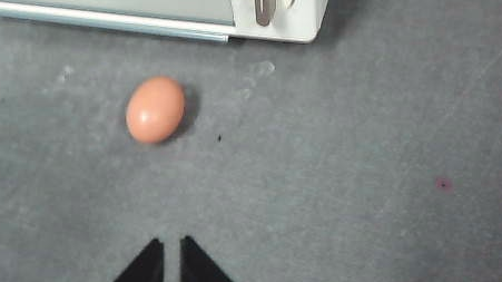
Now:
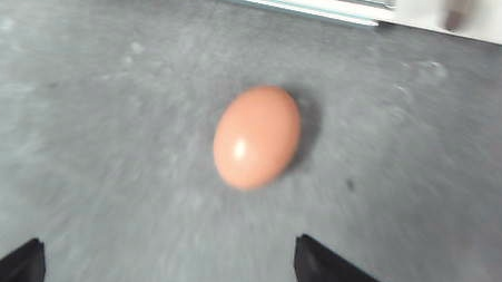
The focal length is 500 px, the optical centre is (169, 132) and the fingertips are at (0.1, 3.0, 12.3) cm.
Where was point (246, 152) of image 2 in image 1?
[148, 116]
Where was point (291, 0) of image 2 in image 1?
[174, 26]
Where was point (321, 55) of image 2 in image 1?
[198, 64]
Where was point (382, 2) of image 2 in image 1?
[228, 21]
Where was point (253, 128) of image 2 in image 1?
[152, 102]
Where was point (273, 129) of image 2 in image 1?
[166, 102]
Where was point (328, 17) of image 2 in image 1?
[199, 35]
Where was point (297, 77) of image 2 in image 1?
[183, 78]
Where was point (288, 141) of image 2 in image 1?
[177, 109]
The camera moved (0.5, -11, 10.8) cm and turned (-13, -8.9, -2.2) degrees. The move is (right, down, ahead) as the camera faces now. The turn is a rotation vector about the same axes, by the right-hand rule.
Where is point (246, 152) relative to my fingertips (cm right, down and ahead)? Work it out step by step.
Same point in image 1: (148, 116)
Lens distortion: small
Corrected for the turn = (148, 116) rotated by (13, 8.9, 2.2) degrees = (230, 0)
Shift in y = 0 - 152 = -152 px
Pixels from centre = 0 - 132 = -132 px
Depth = (focal length · move down - pixels from centre · move ahead) / shift = (500 · (-11) - (-132) · 10.8) / (-152) = (-5500 - (-1425.6)) / (-152) = -4074.4 / (-152) = 26.8 cm
Right of the camera = (x - centre x) · depth / focal length = (246 - 169) · 26.8 / 500 = 4.1 cm
Down from the camera = (y - centre y) · depth / focal length = (152 - 132) · 26.8 / 500 = 1.1 cm
Offset = (right, down, depth) - fingertips = (4.1, 1.1, 26.8) - (0.1, 3.0, 12.3) = (4.0, -1.9, 14.5) cm
Would closing now pinch that exact spot? no
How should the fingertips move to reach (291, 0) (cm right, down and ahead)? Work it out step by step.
Same point in image 1: (174, 26)
Lens distortion: small
Corrected for the turn = (174, 26) rotated by (13, 8.9, 2.2) degrees = (263, -102)
Shift in y = -102 - 0 = -102 px
Pixels from centre = -102 - 132 = -234 px
Depth = (focal length · move down - pixels from centre · move ahead) / shift = (500 · (-11) - (-234) · 10.8) / (-102) = (-5500 - (-2527.2)) / (-102) = -2972.8 / (-102) = 29.1 cm
Right of the camera = (x - centre x) · depth / focal length = (291 - 169) · 29.1 / 500 = 7.1 cm
Down from the camera = (y - centre y) · depth / focal length = (0 - 132) · 29.1 / 500 = -7.7 cm
Offset = (right, down, depth) - fingertips = (7.1, -7.7, 29.1) - (0.1, 3.0, 12.3) = (7.0, -10.7, 16.8) cm
Would closing now pinch that exact spot? no
